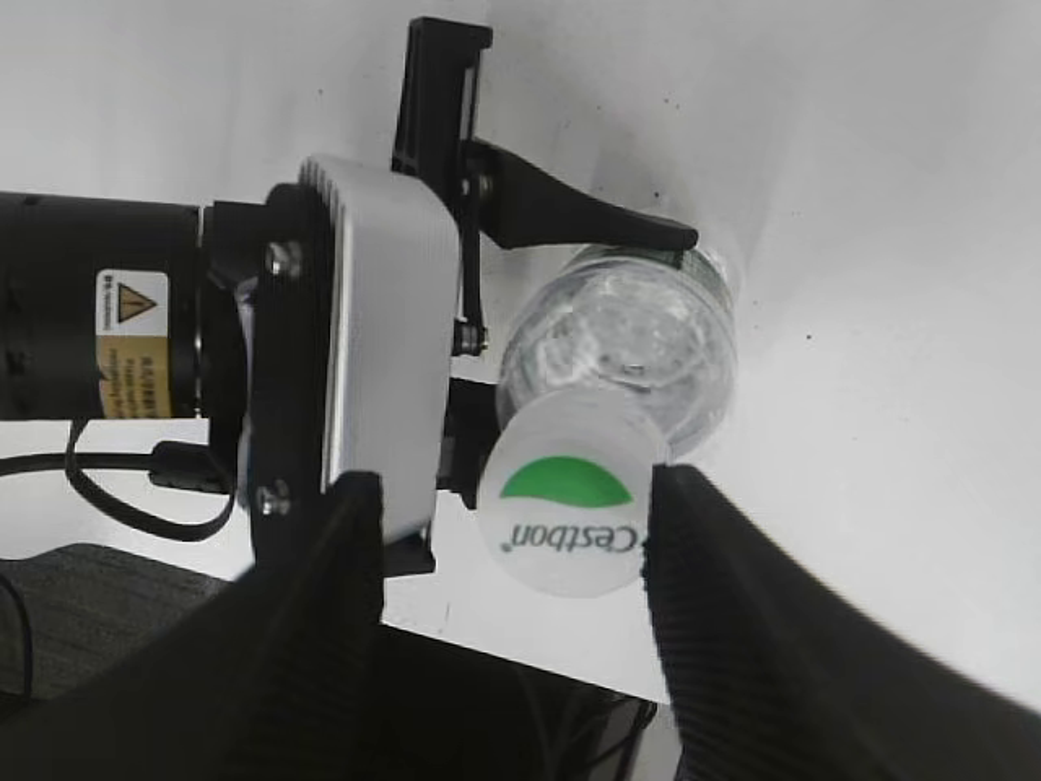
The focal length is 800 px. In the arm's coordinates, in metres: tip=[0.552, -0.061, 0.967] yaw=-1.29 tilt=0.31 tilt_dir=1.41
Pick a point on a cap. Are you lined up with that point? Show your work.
Cap: at (565, 510)
Spot straight below the gripper: (534, 495)
Gap right in the image ≈ 0.005 m
Gap up in the image ≈ -0.002 m
Image right, in the arm's axes = (cos(yaw), sin(yaw)) = (cos(-1.29), sin(-1.29)) = (0.277, -0.961)
Image up, in the arm's axes = (-sin(yaw), cos(yaw)) = (0.961, 0.277)
Move = gap right × image right + gap up × image up = 0.005 × (0.277, -0.961) + (-0.002) × (0.961, 0.277) = (-0.001, -0.005) m
Goal = tip + move = (0.552, -0.061) + (-0.001, -0.005) = (0.551, -0.066) m
Distance to move = √((-0.001)² + (-0.005)²) = 0.005 m
Lined up (within 0.02 m)? 0.005 < 0.02, so yes
